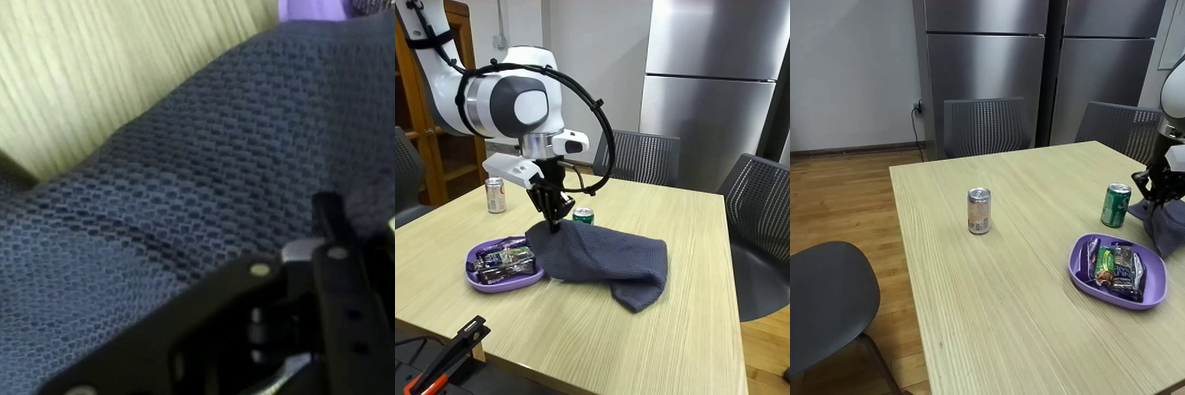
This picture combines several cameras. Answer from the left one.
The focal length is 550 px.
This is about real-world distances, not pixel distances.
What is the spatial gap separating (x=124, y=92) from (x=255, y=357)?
0.588 ft

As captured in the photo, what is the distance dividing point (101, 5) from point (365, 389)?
22.0 cm

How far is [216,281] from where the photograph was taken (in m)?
0.12

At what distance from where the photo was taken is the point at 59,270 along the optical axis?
0.25m

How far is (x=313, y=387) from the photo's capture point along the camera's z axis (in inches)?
3.38

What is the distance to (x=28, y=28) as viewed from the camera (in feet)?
0.85

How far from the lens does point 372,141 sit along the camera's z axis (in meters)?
0.16

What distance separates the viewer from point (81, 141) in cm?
28.4

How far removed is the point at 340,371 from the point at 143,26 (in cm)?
20.8

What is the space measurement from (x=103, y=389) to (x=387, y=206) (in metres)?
0.10

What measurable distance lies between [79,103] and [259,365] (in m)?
0.19

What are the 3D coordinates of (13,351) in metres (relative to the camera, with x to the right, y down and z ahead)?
(-0.089, 0.075, 0.284)

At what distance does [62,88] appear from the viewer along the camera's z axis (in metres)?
0.27

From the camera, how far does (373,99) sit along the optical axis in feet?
0.53

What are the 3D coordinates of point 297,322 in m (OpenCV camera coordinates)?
(0.022, 0.028, 0.122)

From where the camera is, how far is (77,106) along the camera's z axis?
27.6 cm

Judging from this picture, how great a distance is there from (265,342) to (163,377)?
0.04m

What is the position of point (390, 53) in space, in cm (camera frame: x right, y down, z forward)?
(5.7, -4.2, 15.7)
